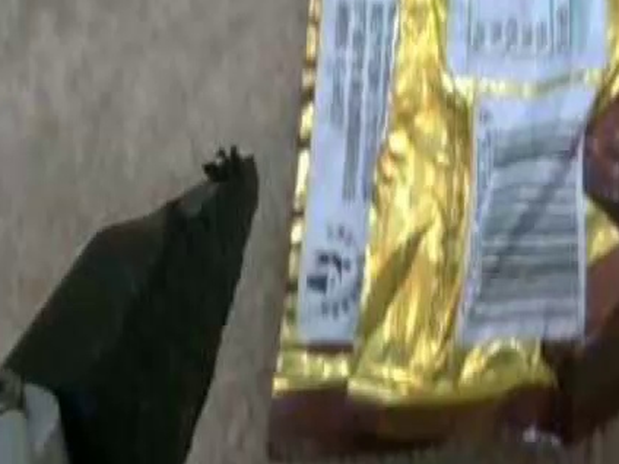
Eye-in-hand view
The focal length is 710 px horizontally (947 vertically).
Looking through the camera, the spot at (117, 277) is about ten centimetres away.
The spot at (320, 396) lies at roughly thirteen centimetres from the camera.
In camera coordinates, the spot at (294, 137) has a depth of fourteen centimetres.
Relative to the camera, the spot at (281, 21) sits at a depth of fifteen centimetres.
